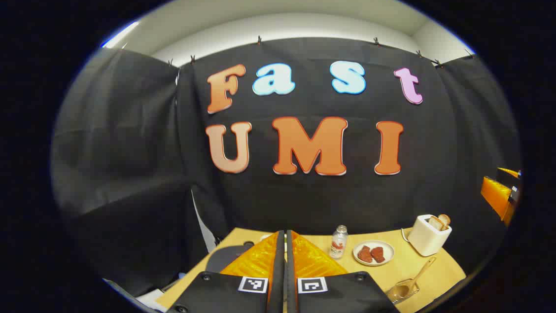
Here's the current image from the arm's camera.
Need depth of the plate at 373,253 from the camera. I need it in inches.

19.0 inches

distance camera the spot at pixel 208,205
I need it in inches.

40.0 inches

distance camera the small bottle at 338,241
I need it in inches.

19.4 inches

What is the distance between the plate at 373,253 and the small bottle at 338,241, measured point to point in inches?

8.9 inches

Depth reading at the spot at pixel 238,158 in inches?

32.7 inches

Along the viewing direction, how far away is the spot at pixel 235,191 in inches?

33.9 inches

